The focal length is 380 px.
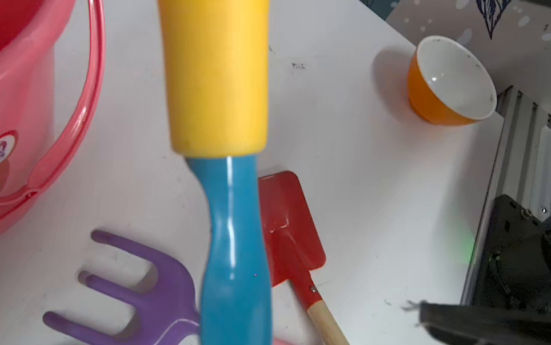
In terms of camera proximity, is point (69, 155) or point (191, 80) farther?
point (69, 155)

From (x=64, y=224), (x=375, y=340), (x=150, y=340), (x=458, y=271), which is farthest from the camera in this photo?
(x=458, y=271)

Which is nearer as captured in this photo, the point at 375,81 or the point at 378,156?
the point at 378,156

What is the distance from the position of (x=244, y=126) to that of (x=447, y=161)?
487 millimetres

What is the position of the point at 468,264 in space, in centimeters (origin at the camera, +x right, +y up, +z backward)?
(21.2, -9.6, -43.5)

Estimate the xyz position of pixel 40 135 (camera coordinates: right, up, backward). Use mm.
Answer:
(-143, 21, -226)

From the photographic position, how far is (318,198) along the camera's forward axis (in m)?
0.396

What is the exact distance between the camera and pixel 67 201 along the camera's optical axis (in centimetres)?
29.9

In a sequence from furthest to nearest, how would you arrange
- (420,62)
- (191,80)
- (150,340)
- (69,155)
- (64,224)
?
1. (420,62)
2. (64,224)
3. (150,340)
4. (69,155)
5. (191,80)

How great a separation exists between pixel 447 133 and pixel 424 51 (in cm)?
10.4

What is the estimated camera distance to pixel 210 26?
5.8cm

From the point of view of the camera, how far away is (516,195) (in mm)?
517

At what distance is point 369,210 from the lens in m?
0.414

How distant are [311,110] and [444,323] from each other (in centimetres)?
35.2

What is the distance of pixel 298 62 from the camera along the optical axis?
47.4 centimetres

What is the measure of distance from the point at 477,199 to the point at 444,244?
3.56 inches

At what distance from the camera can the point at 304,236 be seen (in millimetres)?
361

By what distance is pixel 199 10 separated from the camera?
58 mm

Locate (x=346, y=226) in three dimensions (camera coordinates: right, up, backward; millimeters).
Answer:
(70, -51, -394)

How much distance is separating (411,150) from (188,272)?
0.316 metres

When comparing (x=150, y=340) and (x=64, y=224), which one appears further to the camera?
(x=64, y=224)

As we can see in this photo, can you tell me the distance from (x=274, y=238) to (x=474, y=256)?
24.4cm

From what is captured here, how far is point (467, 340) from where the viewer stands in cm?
10.8
